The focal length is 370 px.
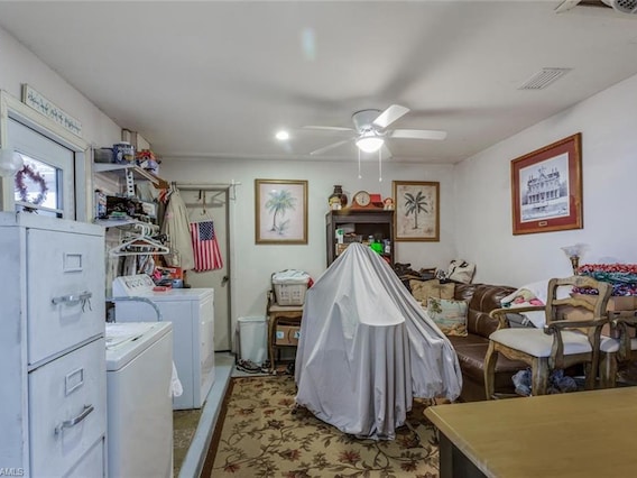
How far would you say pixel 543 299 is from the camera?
2858 millimetres

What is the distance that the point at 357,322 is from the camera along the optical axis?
238 cm

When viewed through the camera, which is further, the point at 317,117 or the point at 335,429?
the point at 317,117

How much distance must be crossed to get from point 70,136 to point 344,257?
6.81 ft

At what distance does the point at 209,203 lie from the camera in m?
4.63

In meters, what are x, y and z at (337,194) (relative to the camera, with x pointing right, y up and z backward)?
(0.23, 0.55, -4.51)

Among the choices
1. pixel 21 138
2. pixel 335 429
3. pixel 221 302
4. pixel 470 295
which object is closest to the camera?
pixel 21 138

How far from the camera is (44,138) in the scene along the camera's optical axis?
2.38 metres

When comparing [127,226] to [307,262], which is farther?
[307,262]

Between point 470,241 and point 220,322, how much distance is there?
3.31 m

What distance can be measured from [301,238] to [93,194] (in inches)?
93.0

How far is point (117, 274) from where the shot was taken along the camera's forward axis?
3.30 meters

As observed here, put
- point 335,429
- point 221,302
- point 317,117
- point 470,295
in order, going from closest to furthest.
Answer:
point 335,429 → point 317,117 → point 470,295 → point 221,302

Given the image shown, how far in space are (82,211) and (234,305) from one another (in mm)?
2211

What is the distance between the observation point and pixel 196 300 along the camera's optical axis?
3.10 meters

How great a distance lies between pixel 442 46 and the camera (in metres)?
2.06

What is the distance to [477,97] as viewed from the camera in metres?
2.76

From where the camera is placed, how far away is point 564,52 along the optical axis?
211 centimetres

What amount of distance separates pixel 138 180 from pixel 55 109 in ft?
4.37

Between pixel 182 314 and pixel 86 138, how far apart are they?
153 cm

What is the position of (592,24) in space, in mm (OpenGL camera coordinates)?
(1424, 1115, -1840)

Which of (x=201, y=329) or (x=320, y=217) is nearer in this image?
(x=201, y=329)

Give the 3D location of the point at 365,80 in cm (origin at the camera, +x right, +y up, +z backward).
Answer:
(32, 108, -247)
